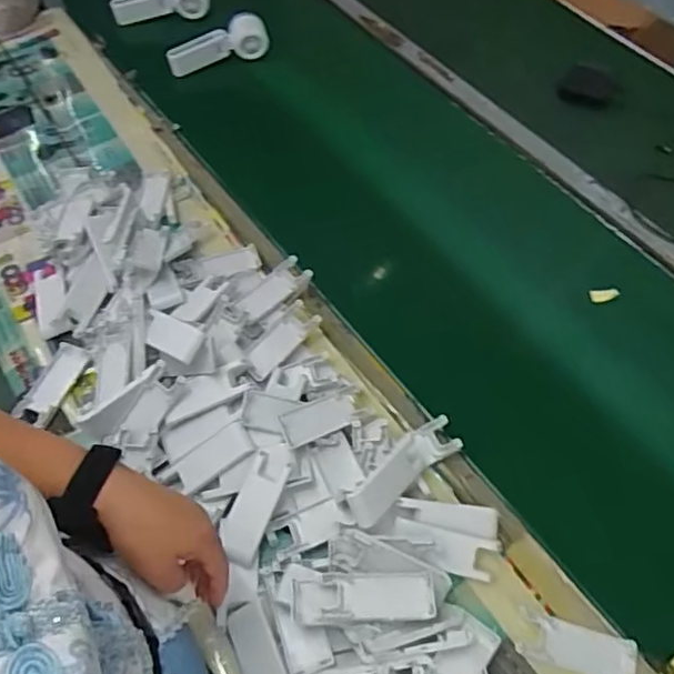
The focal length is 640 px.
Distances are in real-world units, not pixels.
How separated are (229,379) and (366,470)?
0.577ft

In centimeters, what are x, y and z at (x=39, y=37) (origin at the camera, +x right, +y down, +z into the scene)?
(-51.0, -51.3, 106.0)

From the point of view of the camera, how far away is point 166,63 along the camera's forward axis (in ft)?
3.326

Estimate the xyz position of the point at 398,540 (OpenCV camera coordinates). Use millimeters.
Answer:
(57, 189, 611)

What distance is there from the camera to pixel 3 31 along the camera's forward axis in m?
1.062

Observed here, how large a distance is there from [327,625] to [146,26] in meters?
1.009

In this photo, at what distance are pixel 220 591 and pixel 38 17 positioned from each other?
40.52 inches

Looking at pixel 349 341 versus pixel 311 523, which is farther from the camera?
pixel 349 341

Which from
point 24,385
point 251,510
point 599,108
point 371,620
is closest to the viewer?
point 371,620

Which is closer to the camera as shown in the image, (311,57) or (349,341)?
(349,341)

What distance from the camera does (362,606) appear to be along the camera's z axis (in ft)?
1.910

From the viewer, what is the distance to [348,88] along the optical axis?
3.483 ft

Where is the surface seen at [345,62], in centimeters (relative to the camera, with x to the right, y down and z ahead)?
(1.5, -47.8, 107.8)

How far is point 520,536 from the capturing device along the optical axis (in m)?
0.665

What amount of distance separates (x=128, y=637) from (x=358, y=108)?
888mm

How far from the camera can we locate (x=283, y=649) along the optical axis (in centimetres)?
58.3

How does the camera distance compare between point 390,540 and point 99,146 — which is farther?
point 99,146

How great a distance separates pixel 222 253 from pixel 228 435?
269mm

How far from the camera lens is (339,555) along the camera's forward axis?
61.2cm

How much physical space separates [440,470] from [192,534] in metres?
0.296

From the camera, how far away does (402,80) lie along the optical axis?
1.071m

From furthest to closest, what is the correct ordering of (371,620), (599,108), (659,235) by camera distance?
(599,108) > (659,235) > (371,620)

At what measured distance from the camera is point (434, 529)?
62.6cm
